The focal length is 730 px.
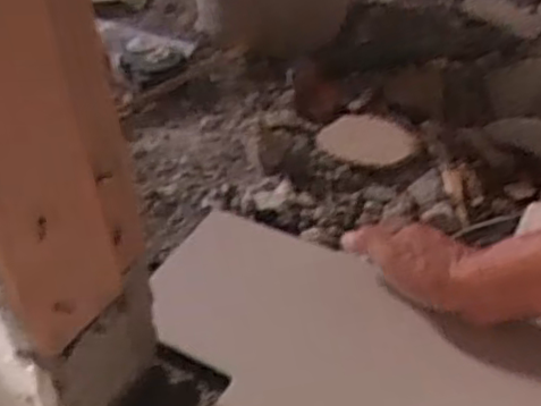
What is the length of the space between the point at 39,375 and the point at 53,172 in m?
0.12

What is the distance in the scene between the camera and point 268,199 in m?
0.72

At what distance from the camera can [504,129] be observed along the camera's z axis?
32.30 inches

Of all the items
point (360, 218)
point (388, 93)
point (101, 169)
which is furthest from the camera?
point (388, 93)

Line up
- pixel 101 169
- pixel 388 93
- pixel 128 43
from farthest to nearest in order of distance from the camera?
pixel 128 43 → pixel 388 93 → pixel 101 169

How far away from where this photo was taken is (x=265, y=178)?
2.497 ft

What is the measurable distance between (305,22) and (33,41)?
723 millimetres

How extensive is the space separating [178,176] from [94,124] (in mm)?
379

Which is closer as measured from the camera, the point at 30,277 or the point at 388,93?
the point at 30,277

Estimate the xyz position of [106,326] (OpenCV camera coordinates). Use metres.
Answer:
(-0.102, 0.076, 0.439)

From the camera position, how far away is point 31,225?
1.145ft

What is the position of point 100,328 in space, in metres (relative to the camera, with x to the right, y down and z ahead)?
(-0.105, 0.077, 0.435)

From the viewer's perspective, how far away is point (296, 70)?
891 millimetres

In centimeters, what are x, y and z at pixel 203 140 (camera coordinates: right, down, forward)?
(-7.5, -7.0, 81.5)

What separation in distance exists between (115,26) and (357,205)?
0.47 m

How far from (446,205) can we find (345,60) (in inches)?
11.46

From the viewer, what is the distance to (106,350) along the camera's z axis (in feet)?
1.47

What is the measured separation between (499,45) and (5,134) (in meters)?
0.74

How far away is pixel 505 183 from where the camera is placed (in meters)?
0.78

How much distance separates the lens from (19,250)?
34.8 cm

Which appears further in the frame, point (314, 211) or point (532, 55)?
point (532, 55)

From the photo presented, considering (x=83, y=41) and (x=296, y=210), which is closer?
(x=83, y=41)

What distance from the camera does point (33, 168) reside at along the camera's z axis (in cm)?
34.5
